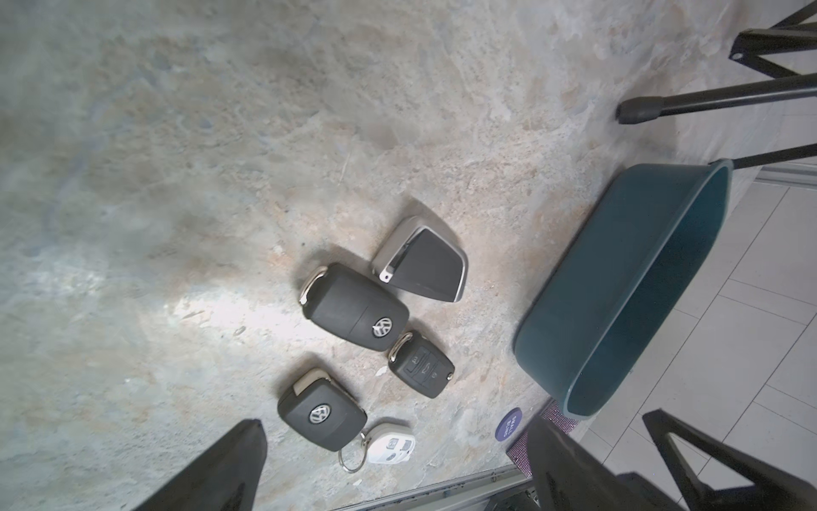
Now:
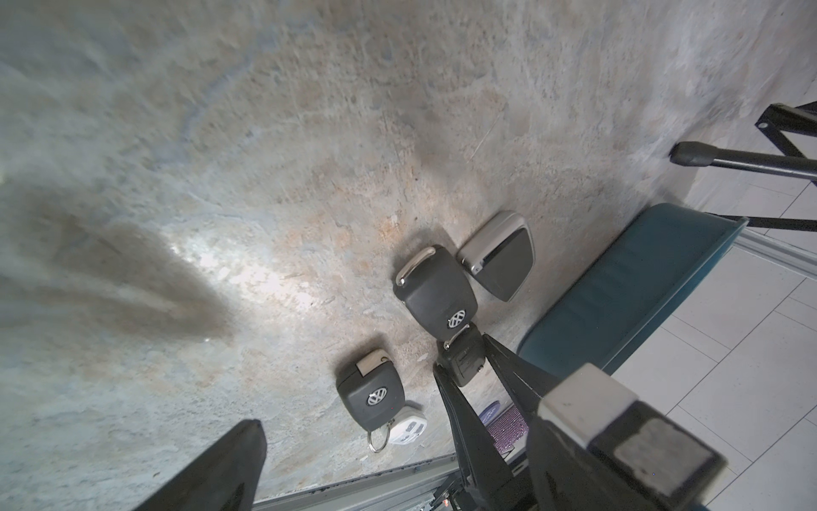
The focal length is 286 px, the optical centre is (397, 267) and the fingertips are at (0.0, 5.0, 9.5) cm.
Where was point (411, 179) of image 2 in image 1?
[281, 212]
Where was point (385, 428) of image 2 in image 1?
[357, 447]
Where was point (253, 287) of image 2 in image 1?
[155, 330]
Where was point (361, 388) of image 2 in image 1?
[297, 407]
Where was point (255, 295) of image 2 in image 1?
[161, 336]
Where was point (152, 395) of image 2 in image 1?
[94, 434]
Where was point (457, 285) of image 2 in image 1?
[363, 295]
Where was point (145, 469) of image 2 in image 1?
[111, 501]
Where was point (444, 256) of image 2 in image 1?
[337, 271]
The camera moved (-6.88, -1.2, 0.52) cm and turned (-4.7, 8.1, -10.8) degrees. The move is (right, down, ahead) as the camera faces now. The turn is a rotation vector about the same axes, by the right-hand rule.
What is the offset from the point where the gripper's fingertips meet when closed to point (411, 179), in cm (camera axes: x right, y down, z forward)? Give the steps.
Same point in image 1: (281, 212)
Lens distortion: small
Without the rotation = (281, 212) rotated by (4.7, -8.1, 10.8) degrees = (244, 156)
Shift in x = 244 - 411 = -167 px
Pixels from centre = 244 - 397 = -153 px
Depth = (focal length · move right - pixels from centre · move ahead) / shift = (286 · (-6.88) - (-153) · 0.52) / (-167) = (-1967.68 - (-79.56)) / (-167) = -1888.12 / (-167) = 11.3 cm
Right of the camera ≈ 0.6 cm
Down from the camera ≈ -3.2 cm
Offset = (right, down, depth) - fingertips = (0.6, -3.2, 11.3) - (0.0, 5.0, 9.5) = (0.6, -8.2, 1.8) cm
Between the fingers? no
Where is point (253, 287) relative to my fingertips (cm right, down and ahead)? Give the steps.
Same point in image 1: (155, 330)
Lens distortion: small
Without the rotation = (155, 330) rotated by (4.7, -8.1, 10.8) degrees = (72, 257)
Shift in x = 72 - 253 = -181 px
Pixels from centre = 72 - 397 = -325 px
Depth = (focal length · move right - pixels from centre · move ahead) / shift = (286 · (-6.88) - (-325) · 0.52) / (-181) = (-1967.68 - (-169)) / (-181) = -1798.68 / (-181) = 9.9 cm
Right of the camera = (x - centre x) · depth / focal length = (253 - 397) · 9.9 / 286 = -5.0 cm
Down from the camera = (y - centre y) · depth / focal length = (287 - 267) · 9.9 / 286 = 0.7 cm
Offset = (right, down, depth) - fingertips = (-5.0, 0.7, 9.9) - (0.0, 5.0, 9.5) = (-5.0, -4.3, 0.4) cm
Between the fingers? no
